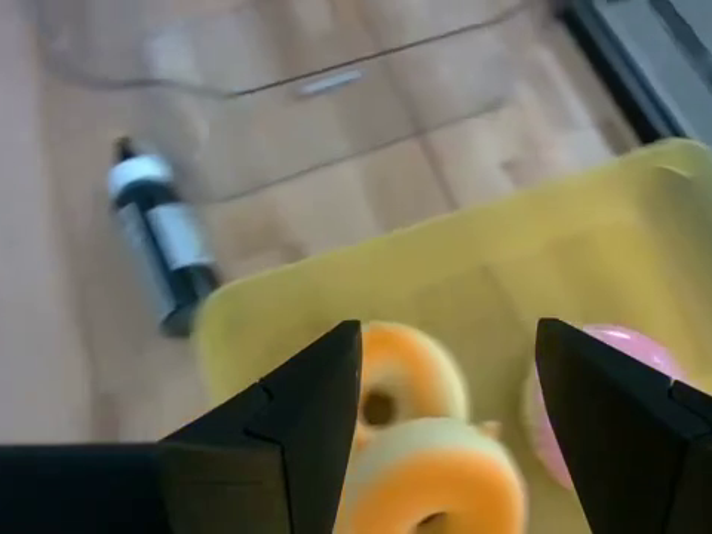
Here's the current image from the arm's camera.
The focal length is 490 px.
<question>Which has less clearance from the photo's top edge, the pink-frosted donut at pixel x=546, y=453 or the small dark bottle at pixel x=155, y=215?</question>
<answer>The small dark bottle</answer>
<question>When pixel columns are numbered from the right, which object has the smaller column index, the pink-frosted donut or the small dark bottle at pixel x=155, y=215?</question>
<answer>The pink-frosted donut</answer>
<question>Hauling the small dark bottle at pixel x=155, y=215 over to the pink-frosted donut, which side of the small dark bottle at pixel x=155, y=215 is the leading side, left or right?</question>
<answer>Right</answer>
<question>Reading the image line by line, starting at the top like a page of text, which of the small dark bottle at pixel x=155, y=215 or the pink-frosted donut comes later?</question>
<answer>The pink-frosted donut</answer>
